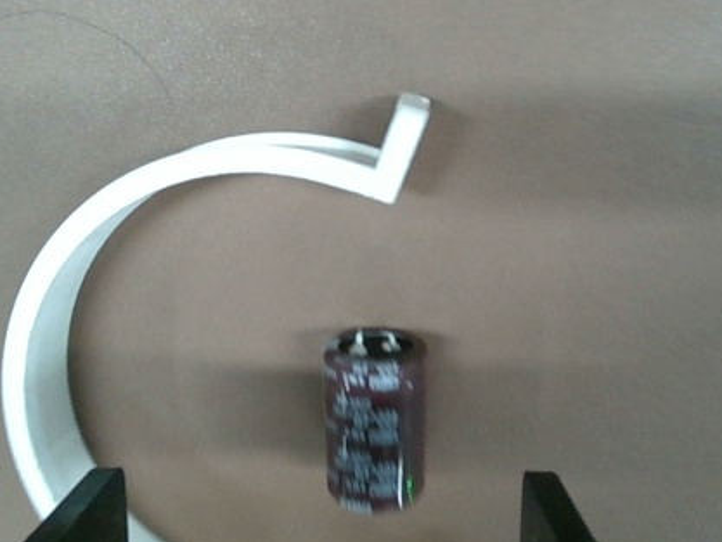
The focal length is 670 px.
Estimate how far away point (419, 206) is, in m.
0.198
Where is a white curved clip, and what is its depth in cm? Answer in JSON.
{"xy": [59, 335], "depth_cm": 21.0}
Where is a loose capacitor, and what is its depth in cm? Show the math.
Pixel: (373, 421)
Opposite edges: (374, 328), (374, 513)
Span in the image = 513 - 328 = 185 px
Physical span ≈ 5.3 cm
Depth = focal length × physical span / span in the image = 670 × 5.3 / 185 = 19.2 cm
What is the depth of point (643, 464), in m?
0.212
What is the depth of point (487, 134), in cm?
19.1
